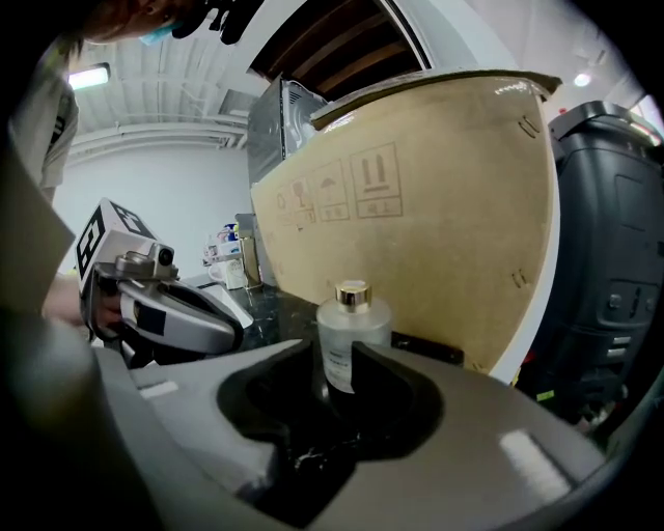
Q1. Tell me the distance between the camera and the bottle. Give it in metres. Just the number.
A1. 0.107

